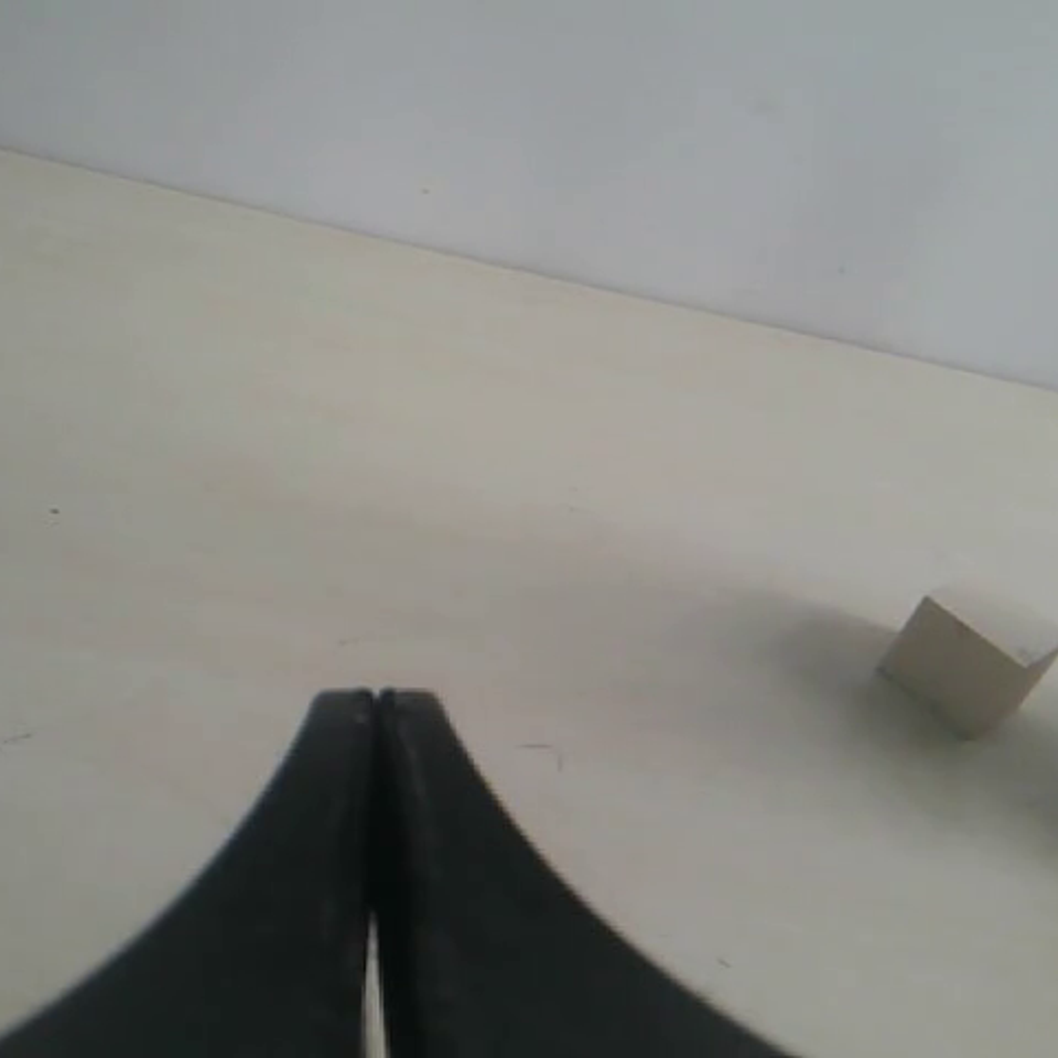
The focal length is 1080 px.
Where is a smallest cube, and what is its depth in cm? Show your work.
Position in the image: (975, 662)
Edge pixels: (930, 707), (1007, 604)
Size in the image = √((1007 - 930)² + (707 - 604)²) = 129 px
True size ≈ 4.7 cm
Distance from the camera = focal length · true size / size in the image = 1080 · 4.7 / 129 = 39.3 cm
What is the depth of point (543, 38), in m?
0.591
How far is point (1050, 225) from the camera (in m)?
0.609
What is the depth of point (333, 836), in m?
0.085
